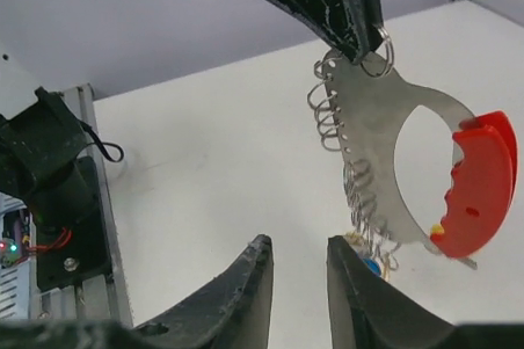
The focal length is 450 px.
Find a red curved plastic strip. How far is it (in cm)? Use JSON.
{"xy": [479, 197], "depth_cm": 20.2}
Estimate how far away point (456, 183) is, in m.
0.203
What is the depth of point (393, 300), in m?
0.091
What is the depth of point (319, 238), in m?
0.457
